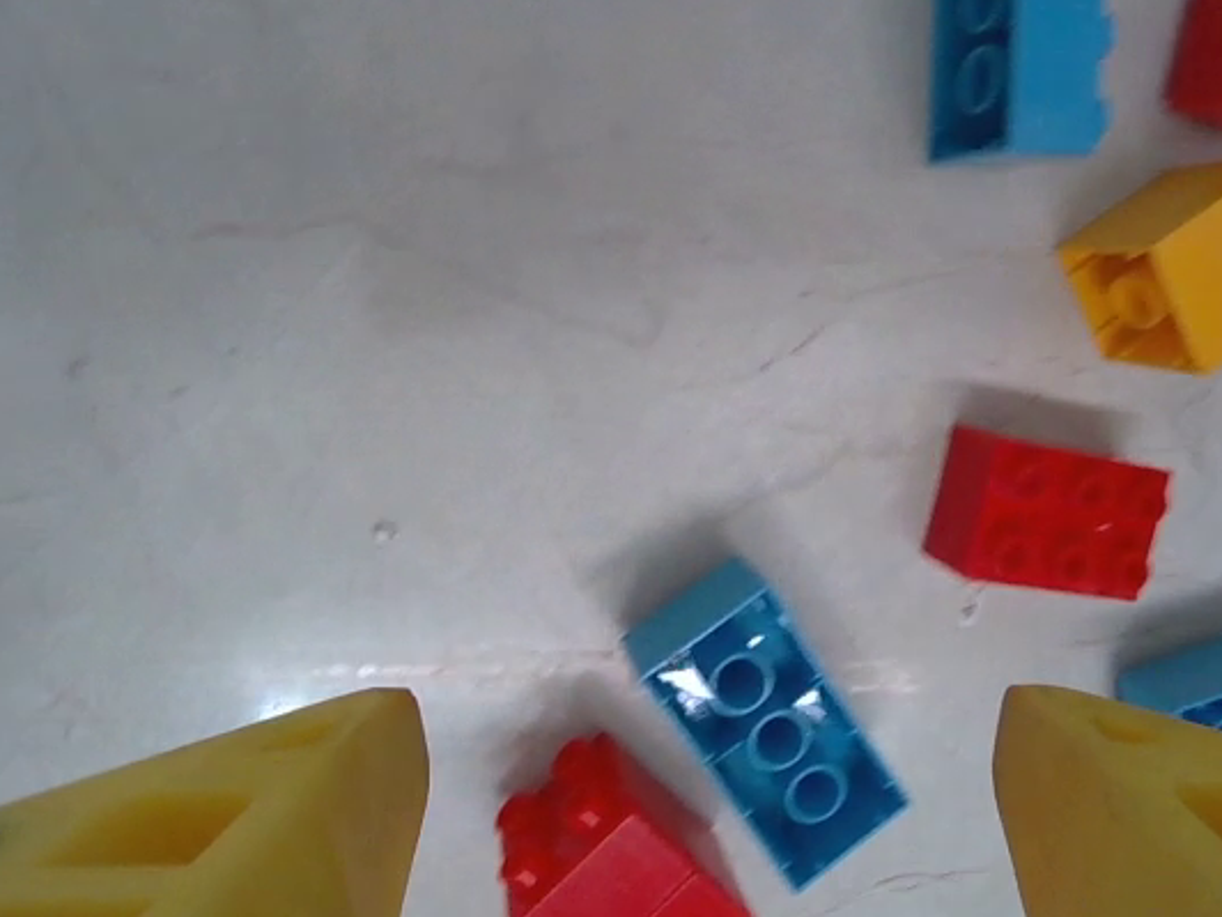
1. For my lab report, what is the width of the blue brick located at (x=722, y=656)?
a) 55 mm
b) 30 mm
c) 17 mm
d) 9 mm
b
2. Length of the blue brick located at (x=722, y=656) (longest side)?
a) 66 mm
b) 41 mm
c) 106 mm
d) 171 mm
a
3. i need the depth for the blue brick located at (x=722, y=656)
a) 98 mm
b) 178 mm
b
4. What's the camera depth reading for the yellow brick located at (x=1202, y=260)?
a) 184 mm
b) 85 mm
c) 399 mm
a
